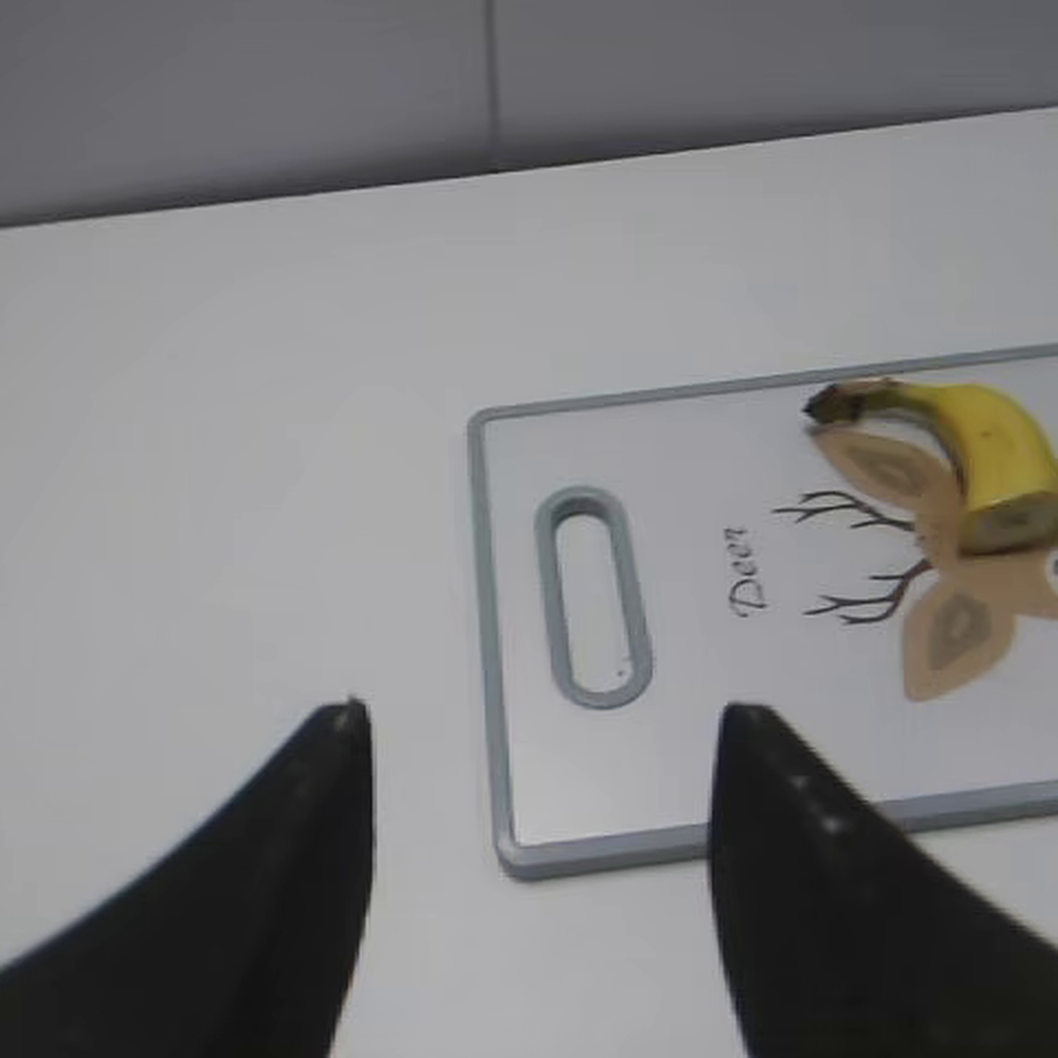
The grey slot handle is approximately 3.8 cm in width.
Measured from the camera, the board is 45.1 cm away.
